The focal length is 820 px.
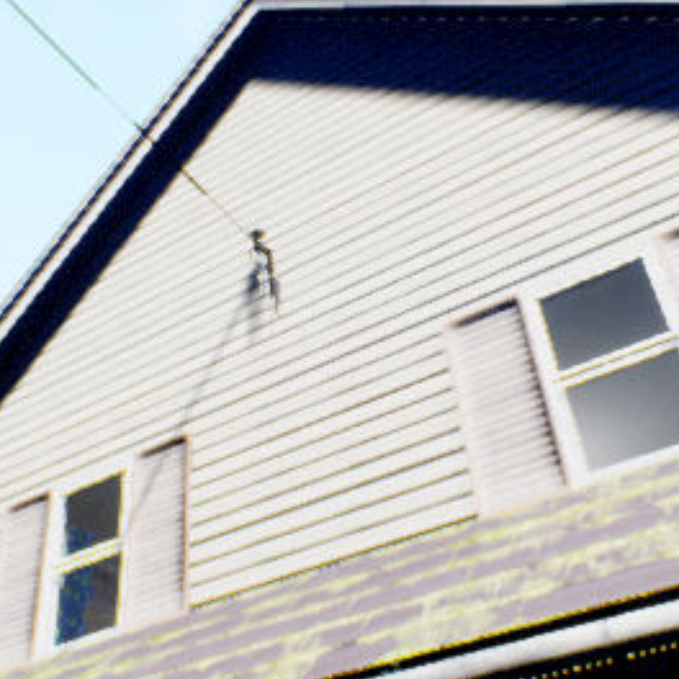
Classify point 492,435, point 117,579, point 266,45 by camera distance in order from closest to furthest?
point 492,435
point 266,45
point 117,579

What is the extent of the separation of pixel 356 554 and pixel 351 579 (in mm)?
431

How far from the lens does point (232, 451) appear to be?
727cm

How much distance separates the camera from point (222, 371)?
7763 millimetres

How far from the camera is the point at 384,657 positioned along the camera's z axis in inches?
172

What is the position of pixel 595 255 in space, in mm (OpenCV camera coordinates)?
(1922, -635, 6043)

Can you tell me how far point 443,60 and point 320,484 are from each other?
426cm

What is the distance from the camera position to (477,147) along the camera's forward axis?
23.5 ft

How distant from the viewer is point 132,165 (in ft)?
30.9

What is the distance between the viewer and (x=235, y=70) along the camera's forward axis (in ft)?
32.2

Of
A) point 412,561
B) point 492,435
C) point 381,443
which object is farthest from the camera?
point 381,443

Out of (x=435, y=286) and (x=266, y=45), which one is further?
(x=266, y=45)

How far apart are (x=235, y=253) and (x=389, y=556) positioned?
12.4 feet

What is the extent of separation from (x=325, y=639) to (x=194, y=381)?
350cm

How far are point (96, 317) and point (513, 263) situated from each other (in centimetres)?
495

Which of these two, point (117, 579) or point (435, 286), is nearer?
point (435, 286)

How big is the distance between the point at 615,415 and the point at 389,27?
5.21m

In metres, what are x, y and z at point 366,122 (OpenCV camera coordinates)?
(0.28, -2.20, 8.13)

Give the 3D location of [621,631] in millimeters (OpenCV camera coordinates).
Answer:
(1214, 1243, 3575)

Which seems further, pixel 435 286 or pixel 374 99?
pixel 374 99

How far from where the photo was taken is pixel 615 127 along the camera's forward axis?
6.41 m

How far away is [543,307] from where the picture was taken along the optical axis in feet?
25.1

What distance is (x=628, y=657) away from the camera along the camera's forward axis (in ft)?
12.5
